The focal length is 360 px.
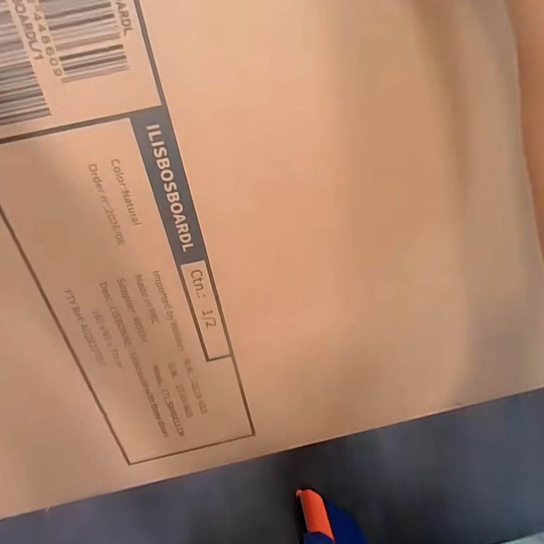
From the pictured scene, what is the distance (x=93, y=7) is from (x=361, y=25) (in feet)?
0.508

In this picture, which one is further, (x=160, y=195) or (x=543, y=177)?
(x=160, y=195)

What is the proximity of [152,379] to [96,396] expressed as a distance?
0.160 feet

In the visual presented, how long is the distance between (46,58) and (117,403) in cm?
25.3

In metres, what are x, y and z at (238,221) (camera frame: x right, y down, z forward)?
(-0.025, -0.036, 0.265)

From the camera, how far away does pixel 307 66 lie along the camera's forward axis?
0.795 ft

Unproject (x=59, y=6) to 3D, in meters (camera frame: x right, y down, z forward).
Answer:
(-0.116, -0.144, 0.198)

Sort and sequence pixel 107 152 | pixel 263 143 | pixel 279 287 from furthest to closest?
pixel 279 287
pixel 263 143
pixel 107 152

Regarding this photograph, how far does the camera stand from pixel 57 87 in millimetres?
211

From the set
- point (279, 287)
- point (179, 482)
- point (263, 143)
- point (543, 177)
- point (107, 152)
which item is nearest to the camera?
point (543, 177)

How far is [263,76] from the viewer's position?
0.241 m

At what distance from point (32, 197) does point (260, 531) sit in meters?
0.510

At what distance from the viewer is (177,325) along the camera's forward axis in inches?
11.15

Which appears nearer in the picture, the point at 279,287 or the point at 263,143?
the point at 263,143

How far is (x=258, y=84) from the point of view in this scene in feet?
0.794

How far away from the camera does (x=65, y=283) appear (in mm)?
257

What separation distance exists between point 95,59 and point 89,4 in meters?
0.026

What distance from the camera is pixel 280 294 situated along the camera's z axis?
11.30 inches

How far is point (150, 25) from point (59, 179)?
0.351 ft

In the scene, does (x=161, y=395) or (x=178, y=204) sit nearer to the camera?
(x=178, y=204)

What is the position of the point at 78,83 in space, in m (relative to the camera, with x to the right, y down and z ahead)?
(-0.114, -0.110, 0.212)

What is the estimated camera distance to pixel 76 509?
472 millimetres

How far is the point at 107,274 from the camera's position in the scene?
259 mm
